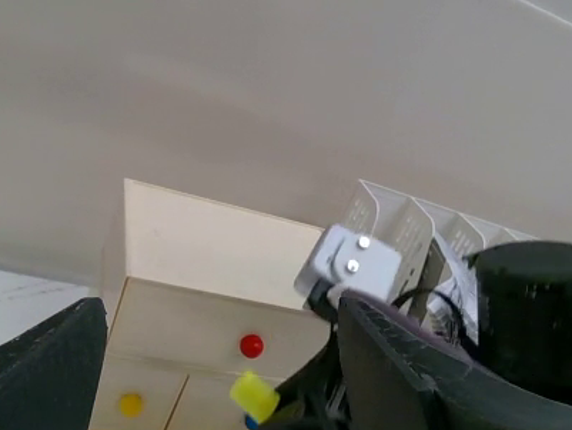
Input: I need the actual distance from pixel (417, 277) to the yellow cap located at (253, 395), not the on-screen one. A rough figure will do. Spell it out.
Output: Thirty-eight centimetres.
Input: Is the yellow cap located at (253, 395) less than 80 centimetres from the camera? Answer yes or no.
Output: Yes.
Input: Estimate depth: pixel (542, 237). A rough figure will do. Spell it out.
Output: Ninety-six centimetres.
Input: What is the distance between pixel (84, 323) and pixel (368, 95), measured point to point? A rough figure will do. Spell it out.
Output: Sixty-eight centimetres.
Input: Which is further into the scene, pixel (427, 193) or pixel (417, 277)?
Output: Pixel (427, 193).
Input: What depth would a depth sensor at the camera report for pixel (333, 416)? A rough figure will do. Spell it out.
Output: Thirty-one centimetres.
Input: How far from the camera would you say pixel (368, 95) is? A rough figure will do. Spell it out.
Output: Seventy-six centimetres.
